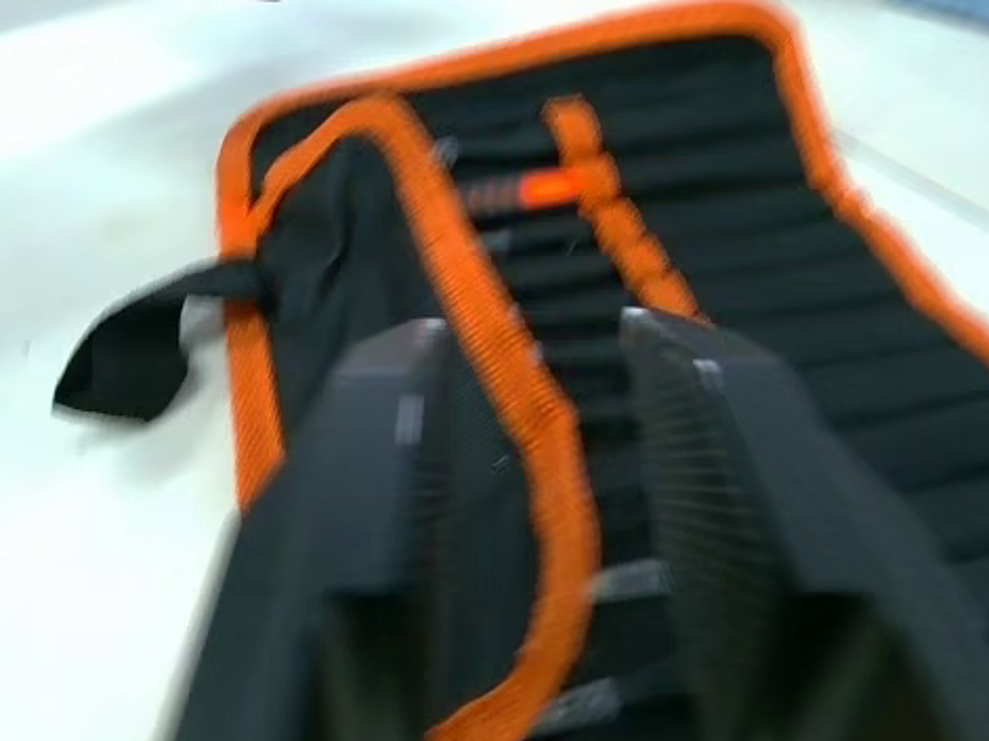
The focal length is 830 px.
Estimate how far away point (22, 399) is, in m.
0.174
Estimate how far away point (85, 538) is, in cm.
15.1
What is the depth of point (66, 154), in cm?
23.7
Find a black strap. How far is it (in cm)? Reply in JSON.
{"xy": [129, 368], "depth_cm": 17.2}
